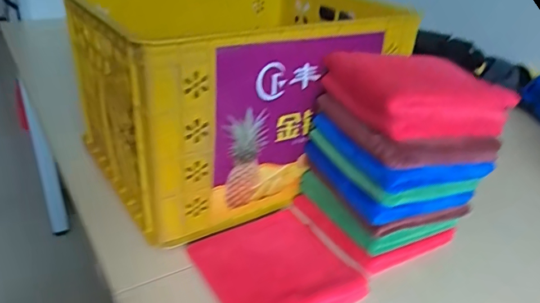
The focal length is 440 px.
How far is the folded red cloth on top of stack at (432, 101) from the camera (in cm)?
55.7
